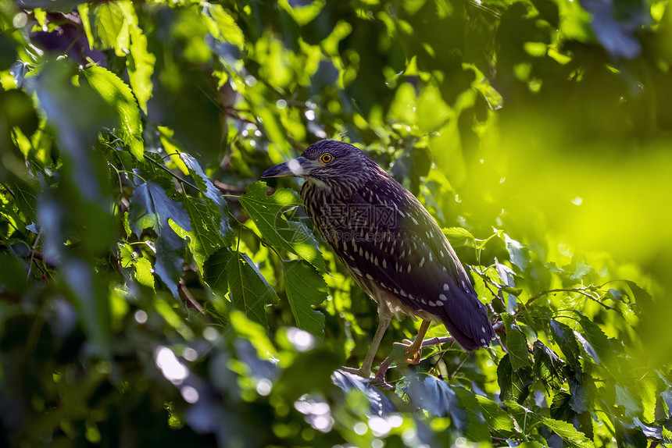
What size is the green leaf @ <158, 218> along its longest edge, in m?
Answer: 0.145 m
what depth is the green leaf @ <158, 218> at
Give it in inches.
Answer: 39.0 in
